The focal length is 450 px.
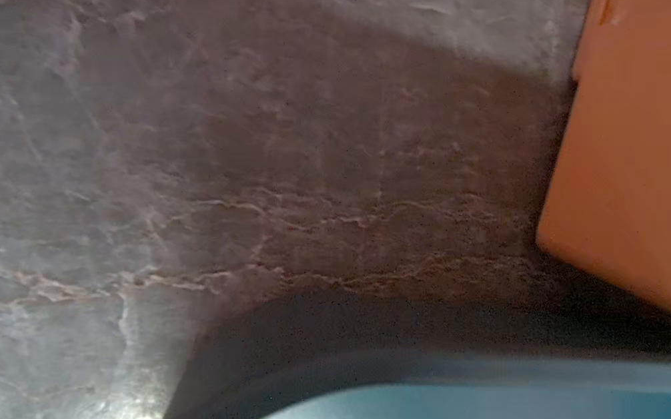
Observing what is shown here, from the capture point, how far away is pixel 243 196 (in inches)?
4.89

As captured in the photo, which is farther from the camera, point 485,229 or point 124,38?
point 485,229

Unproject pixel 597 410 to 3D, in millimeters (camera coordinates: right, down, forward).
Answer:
(99, 71, 156)

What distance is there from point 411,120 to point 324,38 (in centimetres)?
3.1

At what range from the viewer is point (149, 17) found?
0.375ft

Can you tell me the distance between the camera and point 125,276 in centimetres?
12.2

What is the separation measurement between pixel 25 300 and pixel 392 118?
10.5 centimetres

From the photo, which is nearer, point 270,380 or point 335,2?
point 270,380

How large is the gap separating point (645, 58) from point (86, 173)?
0.14 m

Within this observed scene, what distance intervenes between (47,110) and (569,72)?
142 mm

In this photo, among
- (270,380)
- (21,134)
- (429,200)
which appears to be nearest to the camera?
(270,380)

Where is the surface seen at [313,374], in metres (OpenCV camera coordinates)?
(-0.003, 0.022, 0.063)

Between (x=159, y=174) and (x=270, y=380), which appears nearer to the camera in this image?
(x=270, y=380)

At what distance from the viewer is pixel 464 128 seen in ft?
0.43

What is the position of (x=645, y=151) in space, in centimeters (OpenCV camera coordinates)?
(7.5, -1.3, 10.3)

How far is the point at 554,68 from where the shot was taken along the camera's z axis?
135 mm

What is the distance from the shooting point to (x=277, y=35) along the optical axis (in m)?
0.12

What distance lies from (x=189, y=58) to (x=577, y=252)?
11.2 centimetres

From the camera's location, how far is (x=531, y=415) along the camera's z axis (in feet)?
0.49

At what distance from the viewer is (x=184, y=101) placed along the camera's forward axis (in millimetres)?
118

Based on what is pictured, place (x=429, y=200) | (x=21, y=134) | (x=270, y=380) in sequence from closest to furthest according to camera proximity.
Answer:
(x=270, y=380)
(x=21, y=134)
(x=429, y=200)

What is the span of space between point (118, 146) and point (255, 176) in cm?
3.3

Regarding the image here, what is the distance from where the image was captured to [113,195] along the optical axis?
0.389 ft
